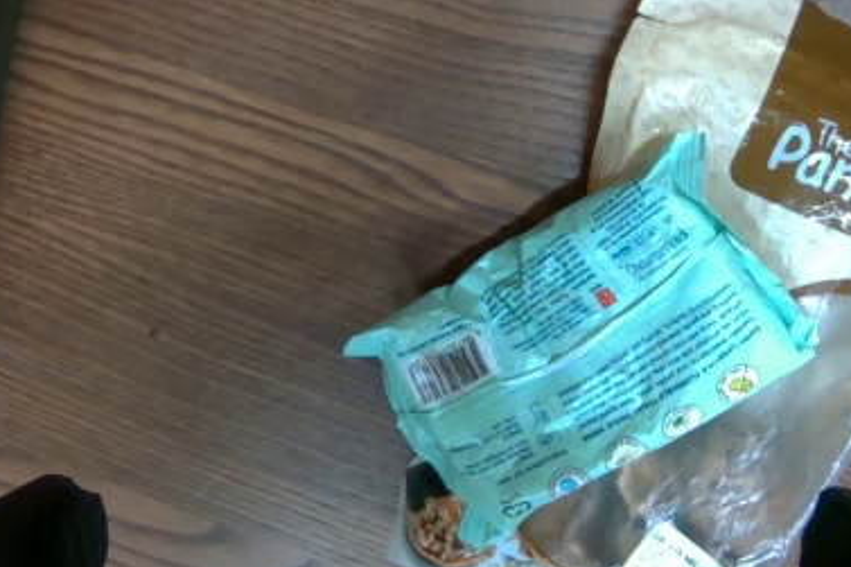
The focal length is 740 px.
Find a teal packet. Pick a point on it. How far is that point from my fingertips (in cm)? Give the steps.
Where the fingertips would meet: pixel (437, 522), depth ≈ 9.5 cm
Teal packet: pixel (619, 324), depth ≈ 21.4 cm
Ahead = object depth − fingertip depth = 21.4 − 9.5 = 11.9 cm
Right of the fingertips ≈ 5.2 cm
Down from the fingertips ≈ -1.6 cm
Distance = √(ahead² + right² + down²) = √(11.9² + 5.2² + (-1.6)²) = 13.1 cm
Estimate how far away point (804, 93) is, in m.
0.209
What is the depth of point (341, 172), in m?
0.261
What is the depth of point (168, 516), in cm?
28.8
